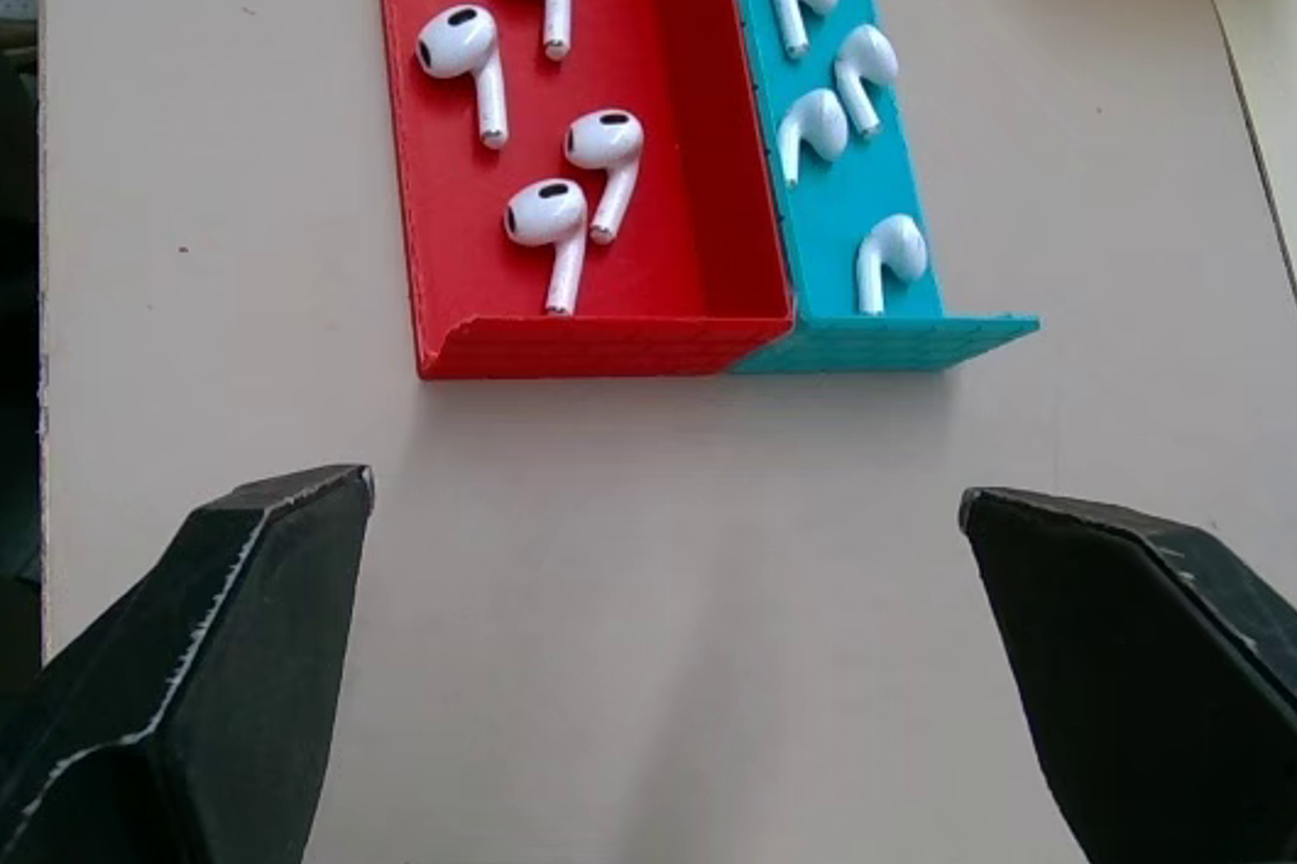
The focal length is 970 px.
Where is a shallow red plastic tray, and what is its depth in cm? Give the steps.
Pixel: (691, 290)
Edges: (397, 132), (752, 96)
Span in the image = sqrt((752 - 397)^2 + (132 - 96)^2) = 357 px
Physical span ≈ 7.9 cm
Depth = focal length * physical span / span in the image = 970 * 7.9 / 357 = 21.5 cm
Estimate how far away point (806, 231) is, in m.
0.250
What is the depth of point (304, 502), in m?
0.083
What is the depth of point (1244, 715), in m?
0.064
